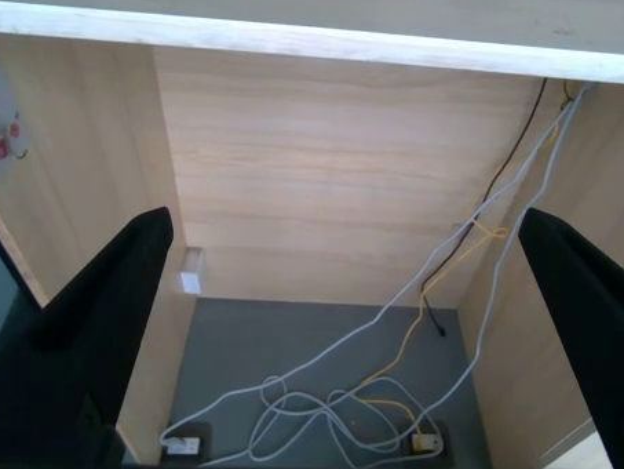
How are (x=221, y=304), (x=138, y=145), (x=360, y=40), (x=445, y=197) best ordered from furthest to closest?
1. (x=221, y=304)
2. (x=445, y=197)
3. (x=138, y=145)
4. (x=360, y=40)

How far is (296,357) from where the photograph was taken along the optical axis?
118.3 centimetres

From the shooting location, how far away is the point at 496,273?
3.507ft

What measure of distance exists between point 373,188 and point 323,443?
595 mm

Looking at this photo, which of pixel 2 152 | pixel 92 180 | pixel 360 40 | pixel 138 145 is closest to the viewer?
pixel 360 40

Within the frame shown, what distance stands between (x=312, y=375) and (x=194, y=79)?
0.740 meters

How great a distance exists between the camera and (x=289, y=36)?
0.858ft

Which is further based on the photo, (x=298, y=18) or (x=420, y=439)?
(x=420, y=439)

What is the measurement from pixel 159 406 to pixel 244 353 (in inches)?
9.82

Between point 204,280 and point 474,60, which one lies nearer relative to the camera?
point 474,60

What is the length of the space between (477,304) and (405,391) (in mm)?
283

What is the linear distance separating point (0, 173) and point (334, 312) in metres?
0.967

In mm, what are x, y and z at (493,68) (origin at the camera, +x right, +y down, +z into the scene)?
(108, -97, 270)

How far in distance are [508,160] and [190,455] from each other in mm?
937

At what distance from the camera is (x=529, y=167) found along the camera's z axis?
3.104ft

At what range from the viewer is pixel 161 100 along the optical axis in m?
0.849

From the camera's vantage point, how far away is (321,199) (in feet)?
3.362

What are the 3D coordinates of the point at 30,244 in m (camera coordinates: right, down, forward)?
(-0.272, 0.010, 0.455)

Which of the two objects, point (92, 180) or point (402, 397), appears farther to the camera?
point (402, 397)

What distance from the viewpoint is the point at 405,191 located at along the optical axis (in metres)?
1.011

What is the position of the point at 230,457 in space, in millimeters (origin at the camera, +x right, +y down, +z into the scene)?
(-179, 501, 1040)

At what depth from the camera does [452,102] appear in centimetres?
86.0

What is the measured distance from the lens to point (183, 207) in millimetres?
1036
